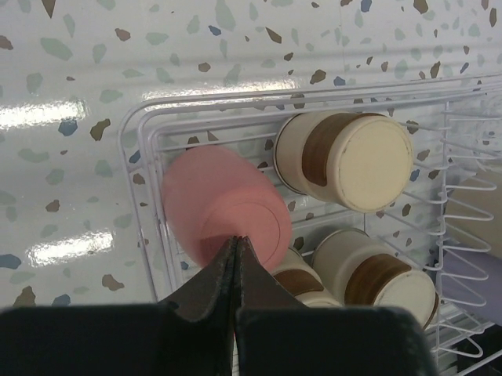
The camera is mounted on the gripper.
Width across the beige cup @ column 349, row 160, please.
a. 24cm
b. 48cm
c. 6cm
d. 12cm
c
Distance of the beige cup @ column 349, row 160 from the lens?
a. 19cm
b. 6cm
c. 8cm
d. 13cm
a
Give me the depth of the coral-pink cup @ column 216, row 196.
a. 9cm
b. 15cm
b
Figure out the length of the beige cup @ column 349, row 160.
a. 45cm
b. 22cm
c. 10cm
c
